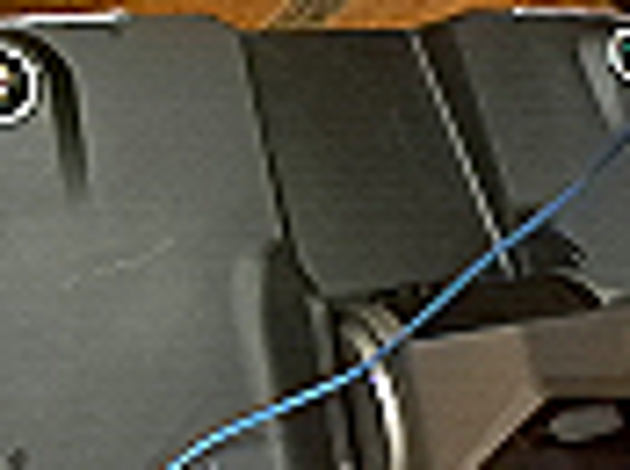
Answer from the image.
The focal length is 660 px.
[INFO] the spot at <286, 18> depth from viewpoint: 82 centimetres
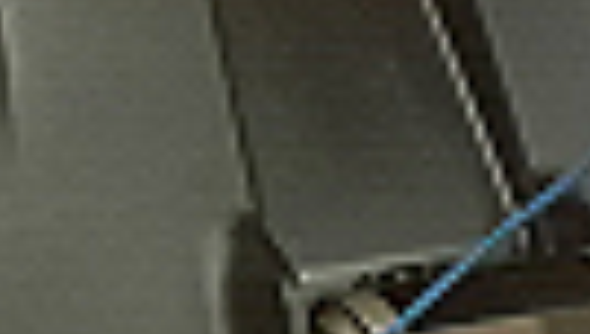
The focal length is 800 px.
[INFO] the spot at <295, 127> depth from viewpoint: 50 centimetres
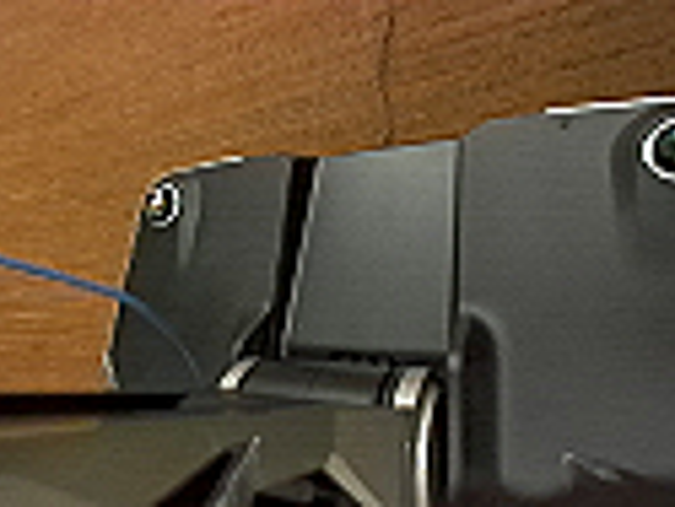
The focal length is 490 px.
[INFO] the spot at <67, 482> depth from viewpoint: 16 centimetres
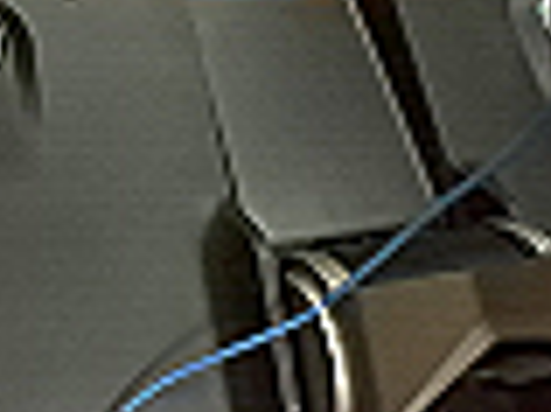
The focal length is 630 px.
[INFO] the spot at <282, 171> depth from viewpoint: 50 centimetres
